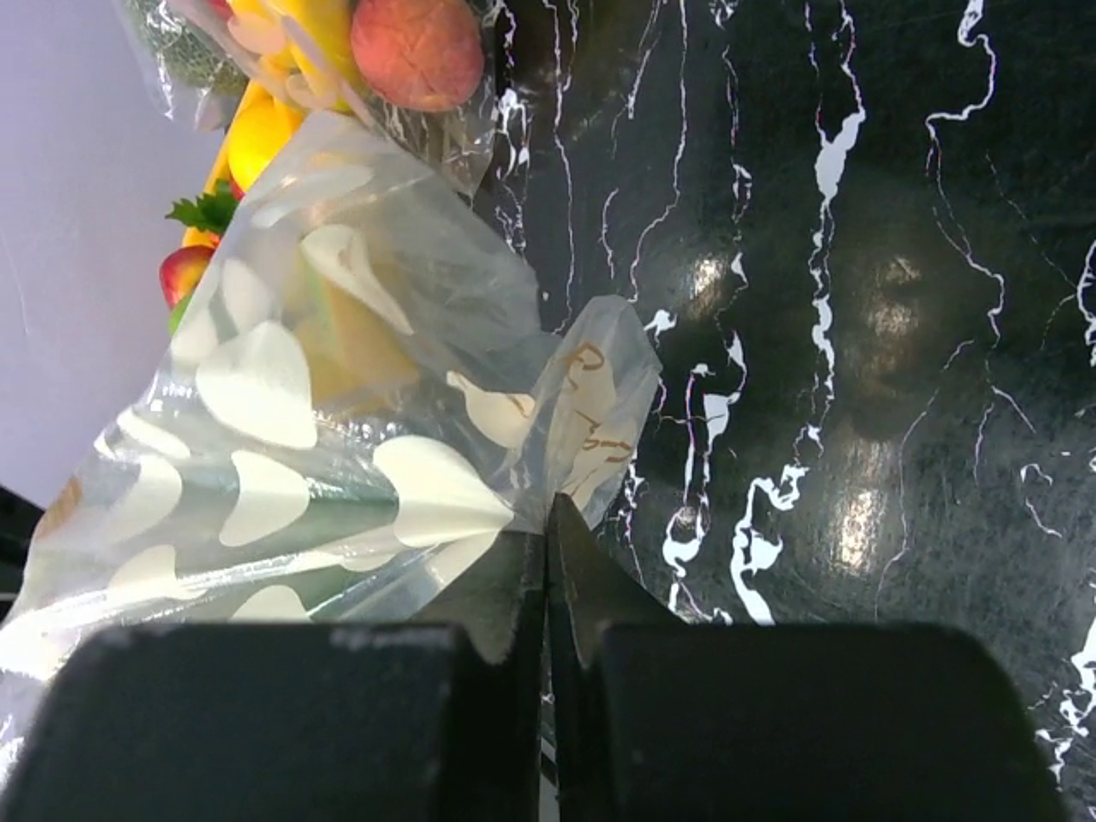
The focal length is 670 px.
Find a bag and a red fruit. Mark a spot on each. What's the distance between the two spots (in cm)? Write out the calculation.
Bag: pixel (291, 43), depth ≈ 32.4 cm
Red fruit: pixel (416, 50), depth ≈ 32.9 cm
Difference in the image plane ≈ 6.0 cm
Depth difference = 32.9 - 32.4 = 0.5 cm
Total distance = √(difference in the image plane² + depth difference²) = √(6.0² + 0.5²) = 6.0 cm
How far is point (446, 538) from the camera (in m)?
0.132
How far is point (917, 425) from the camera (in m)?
0.224
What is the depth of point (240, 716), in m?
0.031
